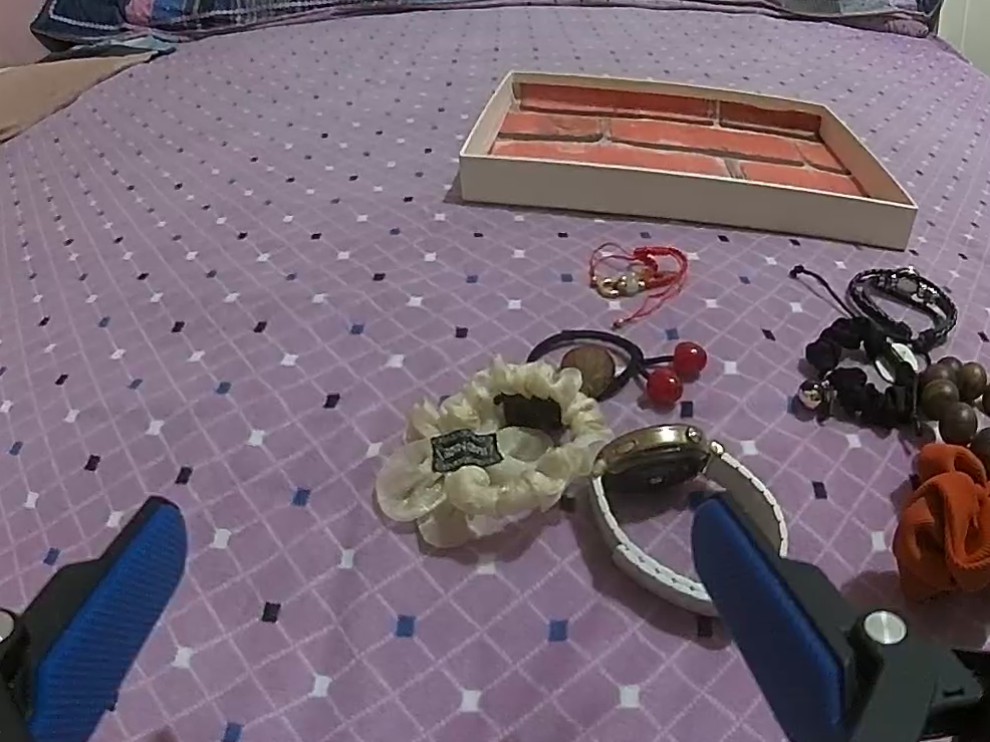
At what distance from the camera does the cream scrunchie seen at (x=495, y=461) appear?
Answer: The cream scrunchie seen at (x=495, y=461) is at a depth of 22.8 centimeters.
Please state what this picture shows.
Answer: The picture shows a gripper with blue-padded fingers above a patterned purple cloth on which hair ties, bracelets, a watch and a shallow open box are laid out.
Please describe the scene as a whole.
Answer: A purple cloth patterned with small white, blue and dark diamonds covers the surface, and a shallow open box with a brick-patterned interior rests towards the back. Several accessories, including scrunchies, a watch, a red cord bracelet and dark bracelets, are spread across the middle and right. Two blue-padded gripper fingers extend into view from the lower part of the image.
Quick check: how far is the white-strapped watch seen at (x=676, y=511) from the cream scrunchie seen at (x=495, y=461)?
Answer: The straight-line distance between the white-strapped watch seen at (x=676, y=511) and the cream scrunchie seen at (x=495, y=461) is 7.3 centimeters.
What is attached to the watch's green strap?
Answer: The watch's strap is white, not green, and it is attached to a gold-toned case.
